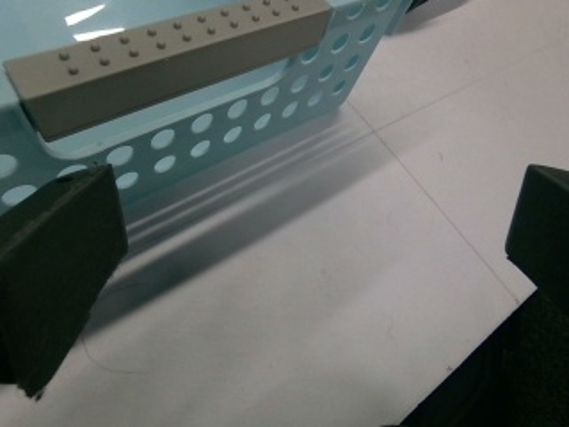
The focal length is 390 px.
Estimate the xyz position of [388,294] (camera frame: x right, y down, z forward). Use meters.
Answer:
(0.044, 0.034, 0.162)

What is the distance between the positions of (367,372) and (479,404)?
0.151 ft

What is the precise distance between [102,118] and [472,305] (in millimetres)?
160

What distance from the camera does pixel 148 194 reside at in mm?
157

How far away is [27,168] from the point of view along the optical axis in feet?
0.335

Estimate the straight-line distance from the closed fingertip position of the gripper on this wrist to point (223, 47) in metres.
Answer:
0.044

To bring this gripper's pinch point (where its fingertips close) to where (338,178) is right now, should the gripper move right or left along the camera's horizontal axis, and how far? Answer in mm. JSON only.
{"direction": "right", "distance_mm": 19}

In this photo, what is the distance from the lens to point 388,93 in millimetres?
217

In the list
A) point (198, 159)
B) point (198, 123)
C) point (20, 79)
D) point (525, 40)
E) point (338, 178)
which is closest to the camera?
point (20, 79)

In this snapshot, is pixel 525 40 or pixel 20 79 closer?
pixel 20 79

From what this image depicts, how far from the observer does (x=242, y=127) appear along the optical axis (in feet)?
0.510

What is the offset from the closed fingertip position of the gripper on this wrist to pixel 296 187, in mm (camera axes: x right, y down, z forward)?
(-1, -7, 69)

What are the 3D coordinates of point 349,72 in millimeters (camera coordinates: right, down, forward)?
(29, -63, 171)

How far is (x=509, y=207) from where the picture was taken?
0.649ft

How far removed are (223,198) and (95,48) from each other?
0.090m

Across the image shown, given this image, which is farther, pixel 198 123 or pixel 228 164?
pixel 228 164

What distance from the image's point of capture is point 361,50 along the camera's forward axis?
0.527 feet

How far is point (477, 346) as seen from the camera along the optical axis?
0.159 metres

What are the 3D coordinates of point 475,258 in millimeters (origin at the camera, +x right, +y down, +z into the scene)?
(90, 21, 179)

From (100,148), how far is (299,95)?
0.290 feet

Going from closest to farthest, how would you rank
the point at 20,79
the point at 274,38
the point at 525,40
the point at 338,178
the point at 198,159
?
1. the point at 20,79
2. the point at 274,38
3. the point at 198,159
4. the point at 338,178
5. the point at 525,40

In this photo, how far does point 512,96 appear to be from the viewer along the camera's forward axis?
9.41 inches

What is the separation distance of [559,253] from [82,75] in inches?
3.99

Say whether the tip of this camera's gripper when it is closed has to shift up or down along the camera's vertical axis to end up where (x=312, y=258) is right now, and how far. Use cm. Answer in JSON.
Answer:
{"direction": "down", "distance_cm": 2.4}

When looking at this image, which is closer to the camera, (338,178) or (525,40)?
(338,178)

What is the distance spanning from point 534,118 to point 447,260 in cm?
12.8

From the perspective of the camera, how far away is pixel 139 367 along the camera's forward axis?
0.131 meters
